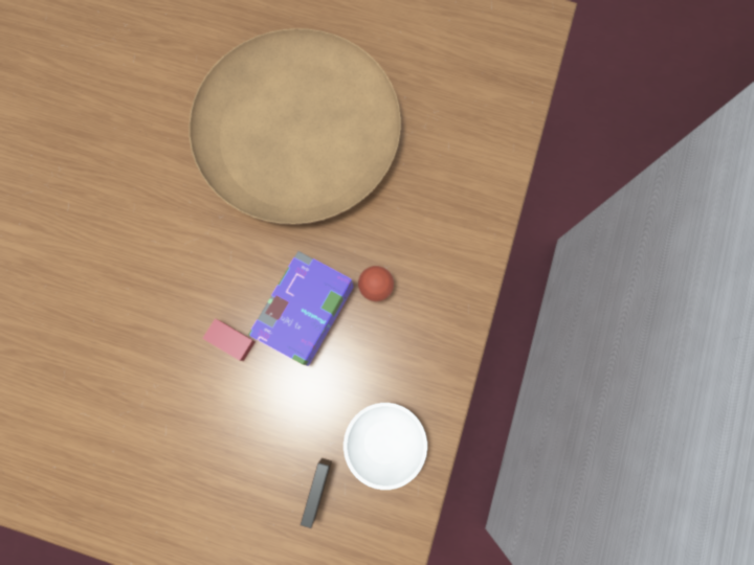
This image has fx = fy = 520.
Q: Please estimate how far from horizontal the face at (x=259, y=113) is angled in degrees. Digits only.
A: 0
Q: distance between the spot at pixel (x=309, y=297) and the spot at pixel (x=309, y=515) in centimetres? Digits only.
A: 23.2
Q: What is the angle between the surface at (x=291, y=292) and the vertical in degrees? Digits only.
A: 90
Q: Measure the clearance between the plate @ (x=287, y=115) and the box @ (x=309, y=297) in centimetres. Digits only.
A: 3.7
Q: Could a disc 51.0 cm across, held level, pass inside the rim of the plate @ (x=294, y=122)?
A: No.
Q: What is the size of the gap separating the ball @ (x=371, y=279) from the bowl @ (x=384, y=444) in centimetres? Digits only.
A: 11.8
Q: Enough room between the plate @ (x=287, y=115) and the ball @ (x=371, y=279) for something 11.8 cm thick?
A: No.
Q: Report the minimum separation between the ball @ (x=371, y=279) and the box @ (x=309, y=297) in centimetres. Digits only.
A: 0.6
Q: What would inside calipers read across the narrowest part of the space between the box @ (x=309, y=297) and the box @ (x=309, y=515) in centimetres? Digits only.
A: 10.5
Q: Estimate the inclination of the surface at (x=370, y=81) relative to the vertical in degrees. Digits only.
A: 52
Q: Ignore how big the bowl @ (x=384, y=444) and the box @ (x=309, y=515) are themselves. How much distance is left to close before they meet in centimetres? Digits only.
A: 1.9
